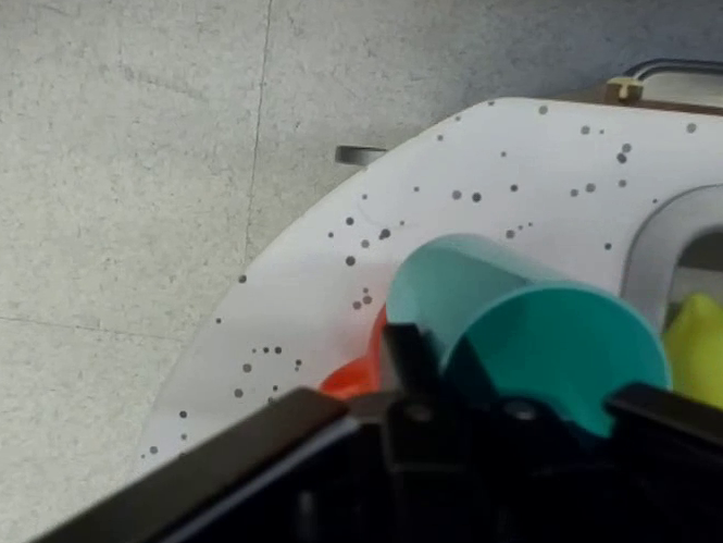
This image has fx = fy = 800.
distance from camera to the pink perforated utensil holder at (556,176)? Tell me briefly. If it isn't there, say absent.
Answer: absent
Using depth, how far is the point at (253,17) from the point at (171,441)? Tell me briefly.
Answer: The distance is about 61.1cm.
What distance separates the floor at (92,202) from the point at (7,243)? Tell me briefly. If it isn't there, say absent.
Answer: My estimate is 10.4cm.
